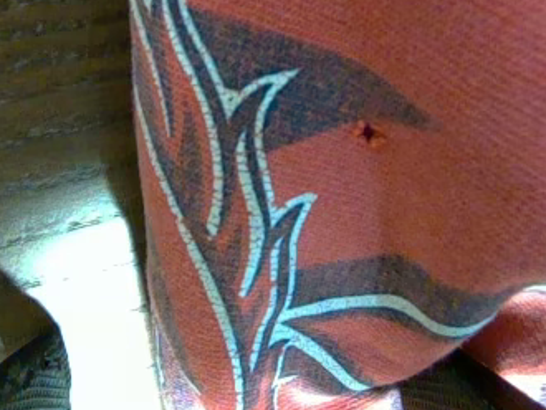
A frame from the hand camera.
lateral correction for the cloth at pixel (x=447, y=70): right
